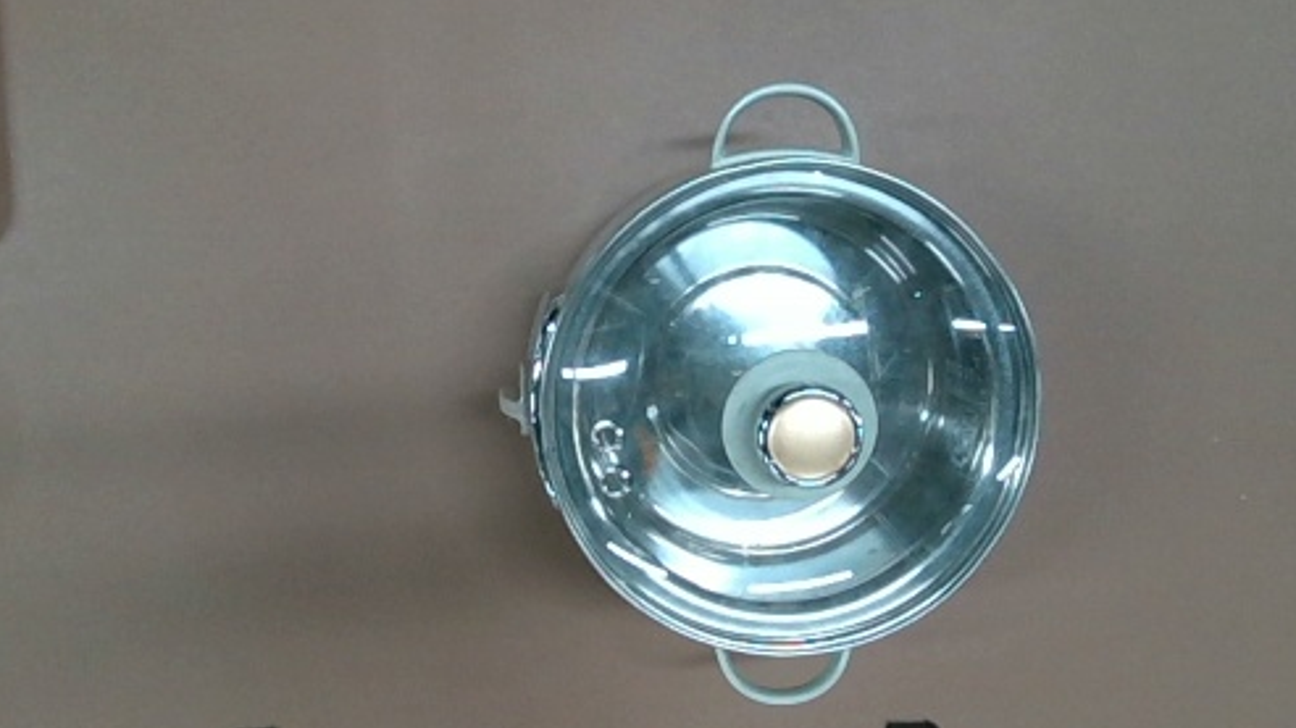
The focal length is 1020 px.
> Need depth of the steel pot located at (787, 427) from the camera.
around 440 mm
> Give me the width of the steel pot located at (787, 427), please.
around 241 mm
